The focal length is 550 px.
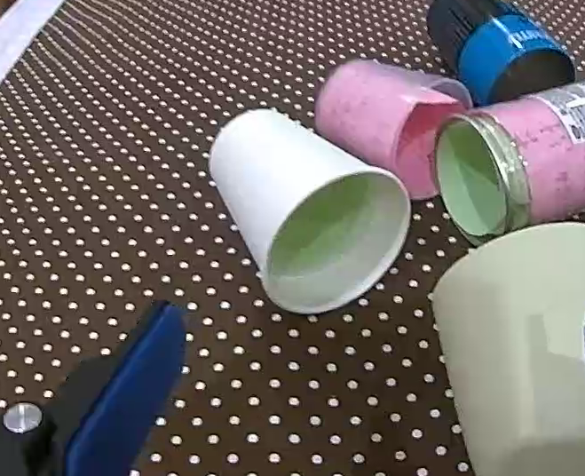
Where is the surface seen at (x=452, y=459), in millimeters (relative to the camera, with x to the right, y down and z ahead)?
(59, 89, 196)

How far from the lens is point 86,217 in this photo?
0.302 m

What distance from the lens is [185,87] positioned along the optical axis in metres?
0.382

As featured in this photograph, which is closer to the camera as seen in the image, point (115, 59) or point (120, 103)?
point (120, 103)

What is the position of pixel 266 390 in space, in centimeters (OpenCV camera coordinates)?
(-1.2, 6.4, 22.3)

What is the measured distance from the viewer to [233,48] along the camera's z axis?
41.5cm

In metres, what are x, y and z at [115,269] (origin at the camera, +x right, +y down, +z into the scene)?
(-0.092, 0.018, 0.274)

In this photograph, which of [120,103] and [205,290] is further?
[120,103]

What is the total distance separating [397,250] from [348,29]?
9.78 inches

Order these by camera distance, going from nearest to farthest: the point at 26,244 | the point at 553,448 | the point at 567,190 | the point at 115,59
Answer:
the point at 553,448
the point at 567,190
the point at 26,244
the point at 115,59

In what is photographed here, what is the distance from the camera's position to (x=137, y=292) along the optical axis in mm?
264

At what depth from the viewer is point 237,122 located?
0.265 meters

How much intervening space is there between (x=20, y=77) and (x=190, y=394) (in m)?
0.338

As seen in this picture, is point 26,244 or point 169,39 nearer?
point 26,244

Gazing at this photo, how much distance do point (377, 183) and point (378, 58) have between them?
200 mm

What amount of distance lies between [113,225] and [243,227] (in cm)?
9.8

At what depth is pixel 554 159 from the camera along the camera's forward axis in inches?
8.74

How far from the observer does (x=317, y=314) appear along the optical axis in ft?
0.815

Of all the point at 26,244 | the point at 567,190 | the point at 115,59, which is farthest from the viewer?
the point at 115,59

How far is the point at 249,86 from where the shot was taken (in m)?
0.377

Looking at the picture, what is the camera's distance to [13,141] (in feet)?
1.174

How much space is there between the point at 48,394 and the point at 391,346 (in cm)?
15.8

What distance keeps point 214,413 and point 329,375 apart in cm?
5.1
